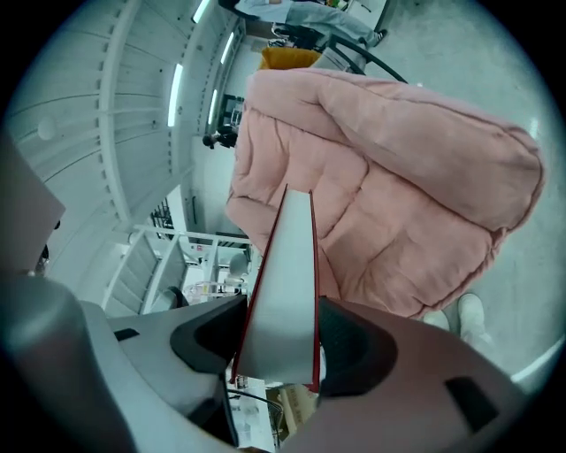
From the camera's point of view, is the spot at [334, 119] more than 50cm away? no
Farther one, the spot at [339, 306] or the spot at [315, 106]? the spot at [315, 106]
Need depth of the spot at [260, 217] from the camera. A rough figure will do. about 59cm
Tell me: the grey page block at [281, 292] or the spot at [174, 305], which is nearer the camera? the grey page block at [281, 292]
What's the spatial distance between the grey page block at [281, 292] and the spot at [309, 137]? A rough figure will do. about 48cm
How far is the spot at [339, 306] from the spot at [174, 305]? A rough figure will do. about 20cm
Which is farther from the spot the photo was taken from, the spot at [309, 137] or the spot at [212, 260]? the spot at [212, 260]
